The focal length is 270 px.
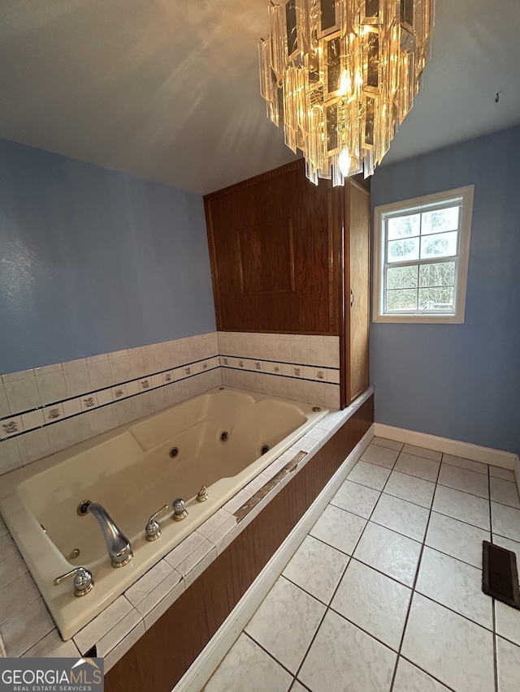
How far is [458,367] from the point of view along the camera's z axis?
213 cm

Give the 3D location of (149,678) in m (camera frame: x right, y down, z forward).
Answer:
(-0.34, 1.04, 0.85)

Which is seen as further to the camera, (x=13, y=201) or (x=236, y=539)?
(x=13, y=201)

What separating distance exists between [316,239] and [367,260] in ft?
1.98

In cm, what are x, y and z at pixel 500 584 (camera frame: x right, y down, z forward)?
(115, 114, 130)

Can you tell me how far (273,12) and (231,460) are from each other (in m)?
2.32

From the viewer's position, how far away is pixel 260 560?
129cm

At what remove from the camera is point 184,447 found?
7.15 ft

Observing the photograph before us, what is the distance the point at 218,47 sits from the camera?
100 centimetres

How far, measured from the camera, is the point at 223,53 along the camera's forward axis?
1.03 metres

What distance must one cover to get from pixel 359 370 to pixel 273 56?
2.01 metres

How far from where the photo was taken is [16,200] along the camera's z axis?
145 cm

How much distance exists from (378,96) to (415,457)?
95.0 inches

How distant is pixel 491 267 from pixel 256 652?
256 cm

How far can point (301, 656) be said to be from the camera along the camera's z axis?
1095 millimetres

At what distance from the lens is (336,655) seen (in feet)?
3.58

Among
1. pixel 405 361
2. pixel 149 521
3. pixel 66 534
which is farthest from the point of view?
pixel 405 361

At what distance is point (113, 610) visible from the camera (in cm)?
83

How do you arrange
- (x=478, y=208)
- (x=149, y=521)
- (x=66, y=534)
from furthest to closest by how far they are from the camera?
(x=478, y=208) > (x=66, y=534) > (x=149, y=521)

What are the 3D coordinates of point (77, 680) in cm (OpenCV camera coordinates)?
(-47, 87, 71)

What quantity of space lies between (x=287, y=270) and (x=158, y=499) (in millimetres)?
1875

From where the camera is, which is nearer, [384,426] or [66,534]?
[66,534]

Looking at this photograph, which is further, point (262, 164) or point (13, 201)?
point (262, 164)
